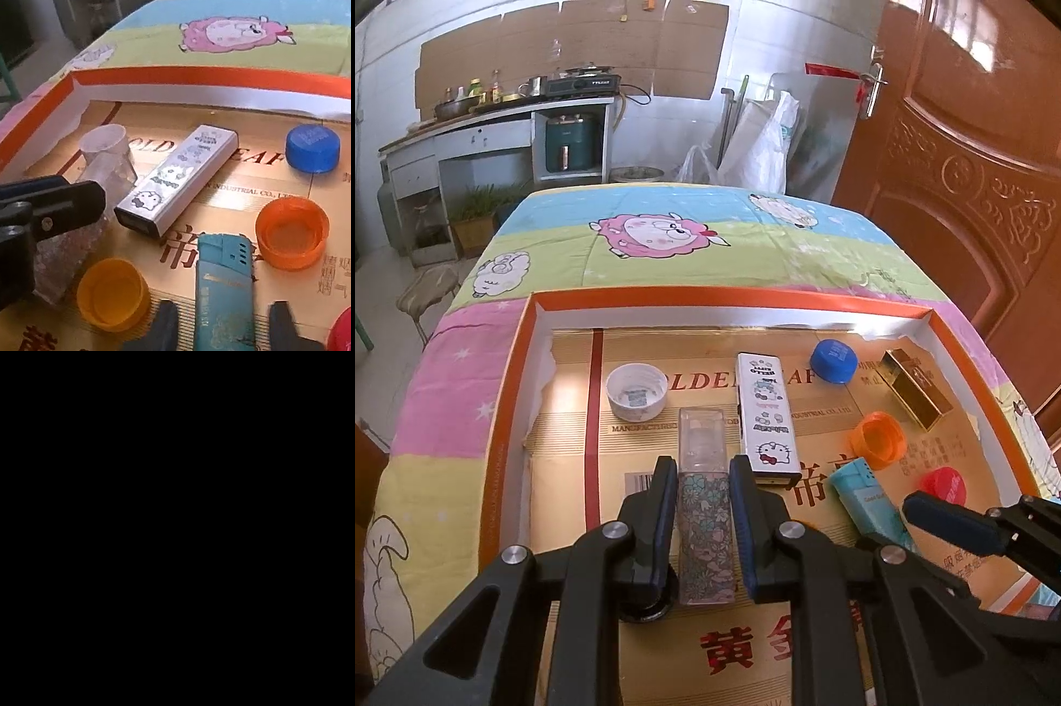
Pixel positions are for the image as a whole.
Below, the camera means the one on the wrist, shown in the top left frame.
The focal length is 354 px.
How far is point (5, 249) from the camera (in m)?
0.076
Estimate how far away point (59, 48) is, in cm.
209.5
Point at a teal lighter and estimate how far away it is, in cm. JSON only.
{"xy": [225, 343], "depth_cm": 11.7}
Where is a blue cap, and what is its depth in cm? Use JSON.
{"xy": [313, 148], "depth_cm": 17.4}
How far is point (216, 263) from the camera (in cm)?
13.5
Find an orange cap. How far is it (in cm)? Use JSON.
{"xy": [291, 233], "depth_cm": 14.9}
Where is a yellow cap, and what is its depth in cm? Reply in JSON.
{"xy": [113, 294], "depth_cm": 13.8}
